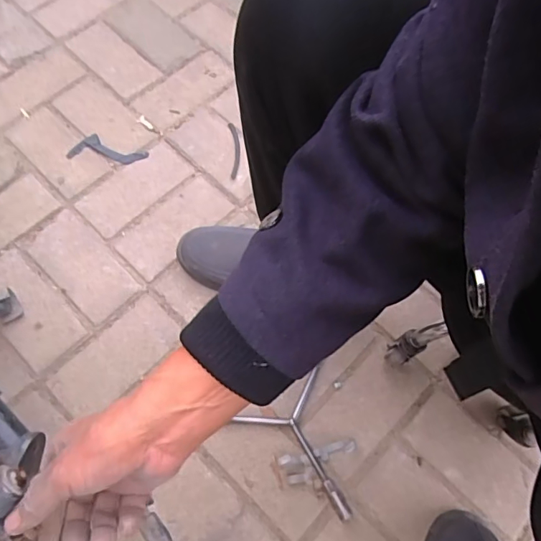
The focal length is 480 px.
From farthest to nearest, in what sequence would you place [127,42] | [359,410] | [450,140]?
[127,42], [359,410], [450,140]

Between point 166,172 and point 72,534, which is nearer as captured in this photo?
point 72,534

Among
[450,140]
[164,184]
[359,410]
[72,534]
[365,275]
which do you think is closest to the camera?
[450,140]

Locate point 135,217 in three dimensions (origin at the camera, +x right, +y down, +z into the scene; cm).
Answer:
(-21.9, -8.6, 78.3)

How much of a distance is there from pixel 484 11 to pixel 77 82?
83.9 cm

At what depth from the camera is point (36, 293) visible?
0.725 metres

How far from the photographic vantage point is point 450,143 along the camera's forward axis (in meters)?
0.261

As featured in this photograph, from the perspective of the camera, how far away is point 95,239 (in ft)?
2.517

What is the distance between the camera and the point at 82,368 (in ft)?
2.275

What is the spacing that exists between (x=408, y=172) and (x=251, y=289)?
11.9cm

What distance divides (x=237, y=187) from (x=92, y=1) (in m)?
0.517

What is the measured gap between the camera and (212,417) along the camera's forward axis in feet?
1.056

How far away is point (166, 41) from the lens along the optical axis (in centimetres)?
94.4

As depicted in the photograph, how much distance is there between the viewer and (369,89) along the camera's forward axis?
0.287 meters

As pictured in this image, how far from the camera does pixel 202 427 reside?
0.322 m

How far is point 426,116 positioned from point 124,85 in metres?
0.781

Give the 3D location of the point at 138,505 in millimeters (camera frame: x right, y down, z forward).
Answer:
(-98, 175, 361)

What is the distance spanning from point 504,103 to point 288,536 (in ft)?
1.914

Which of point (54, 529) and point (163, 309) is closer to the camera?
point (54, 529)

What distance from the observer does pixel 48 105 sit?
860 mm

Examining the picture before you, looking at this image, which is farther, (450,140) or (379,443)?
(379,443)

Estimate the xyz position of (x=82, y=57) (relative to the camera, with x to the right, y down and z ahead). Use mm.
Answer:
(-356, -402, 916)

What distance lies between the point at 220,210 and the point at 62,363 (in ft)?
1.091
